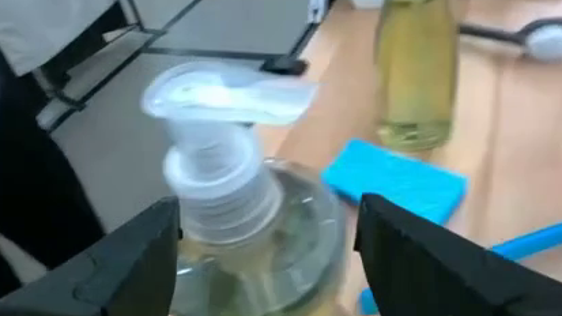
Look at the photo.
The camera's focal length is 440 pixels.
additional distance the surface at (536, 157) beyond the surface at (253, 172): 11.0 inches
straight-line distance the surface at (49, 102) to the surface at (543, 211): 97.6 inches
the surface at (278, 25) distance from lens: 100.6 inches
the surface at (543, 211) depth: 14.0 inches
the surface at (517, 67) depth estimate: 19.2 inches
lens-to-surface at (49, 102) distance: 90.6 inches
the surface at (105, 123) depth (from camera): 82.7 inches
